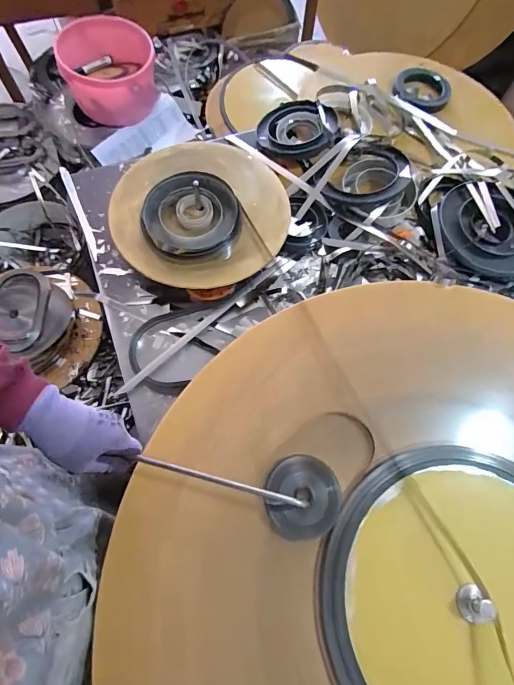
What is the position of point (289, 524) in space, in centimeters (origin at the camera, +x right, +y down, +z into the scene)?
(3.8, 21.6, 45.7)

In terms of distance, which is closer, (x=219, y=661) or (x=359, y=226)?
(x=219, y=661)

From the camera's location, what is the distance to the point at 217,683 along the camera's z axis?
1.543ft

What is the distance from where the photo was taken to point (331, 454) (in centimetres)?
49.2

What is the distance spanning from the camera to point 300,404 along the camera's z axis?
0.512 meters

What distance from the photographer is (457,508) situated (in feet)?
1.531

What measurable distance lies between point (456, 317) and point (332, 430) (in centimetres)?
25.5

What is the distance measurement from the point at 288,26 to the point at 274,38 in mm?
51

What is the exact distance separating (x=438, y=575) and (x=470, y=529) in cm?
6.6

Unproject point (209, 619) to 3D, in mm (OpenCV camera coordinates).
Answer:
(-61, 354, 492)

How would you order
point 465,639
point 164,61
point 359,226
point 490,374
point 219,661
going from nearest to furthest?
1. point 465,639
2. point 219,661
3. point 490,374
4. point 359,226
5. point 164,61

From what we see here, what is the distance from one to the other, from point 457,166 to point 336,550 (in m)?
0.706

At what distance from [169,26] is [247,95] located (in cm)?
36.6

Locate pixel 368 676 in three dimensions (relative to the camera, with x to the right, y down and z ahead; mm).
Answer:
(119, 357, 410)

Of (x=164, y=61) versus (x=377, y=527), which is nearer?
(x=377, y=527)

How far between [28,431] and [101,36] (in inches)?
38.72

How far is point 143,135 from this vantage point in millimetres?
990

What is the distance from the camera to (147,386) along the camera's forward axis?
578 millimetres

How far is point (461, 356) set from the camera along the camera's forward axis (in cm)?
54.4

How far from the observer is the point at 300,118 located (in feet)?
2.449

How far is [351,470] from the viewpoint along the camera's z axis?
48.7 centimetres

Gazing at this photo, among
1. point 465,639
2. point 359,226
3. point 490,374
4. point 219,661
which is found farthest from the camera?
point 359,226

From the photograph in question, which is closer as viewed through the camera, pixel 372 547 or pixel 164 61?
pixel 372 547
